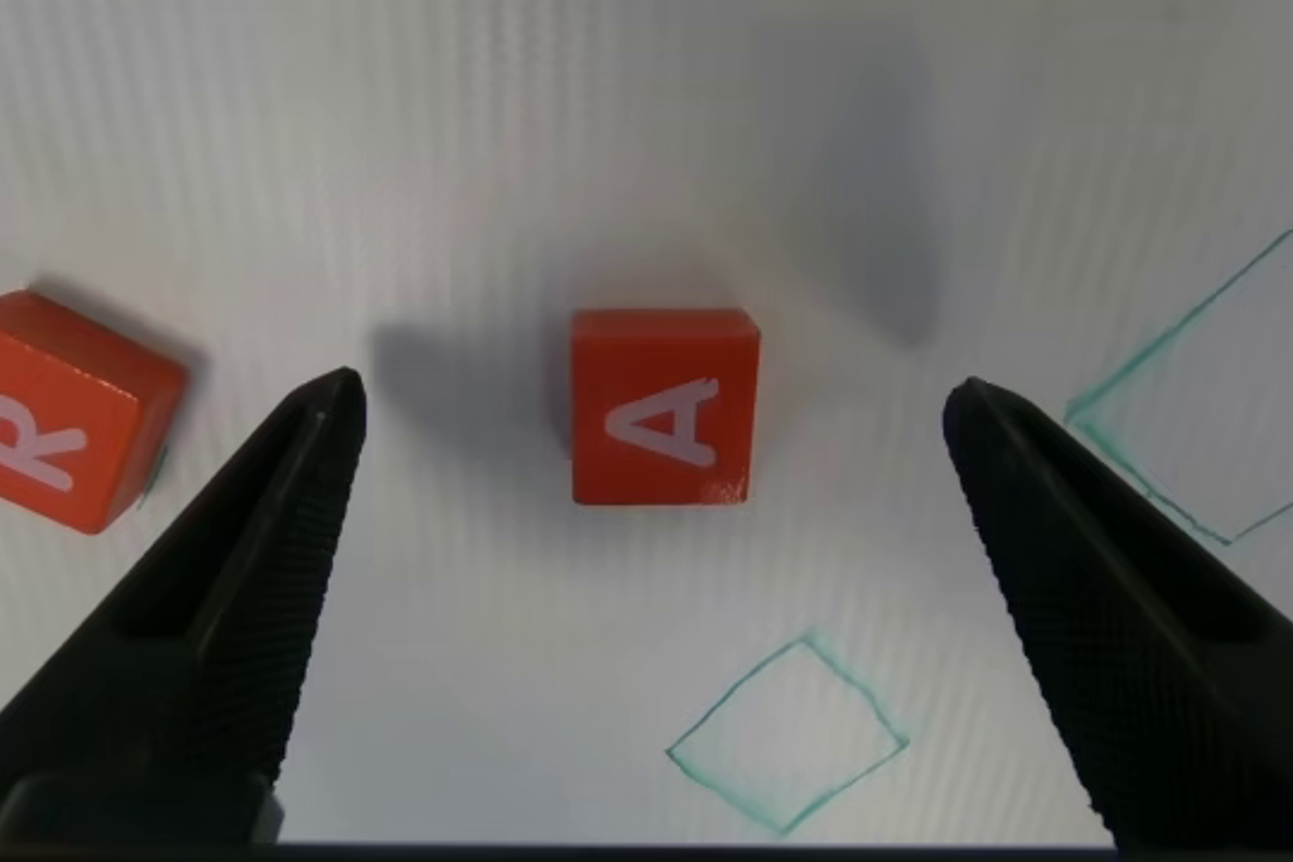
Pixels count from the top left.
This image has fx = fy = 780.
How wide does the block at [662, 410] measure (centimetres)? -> About 2.8 cm.
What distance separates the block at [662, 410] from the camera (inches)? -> Roughly 4.8 in.
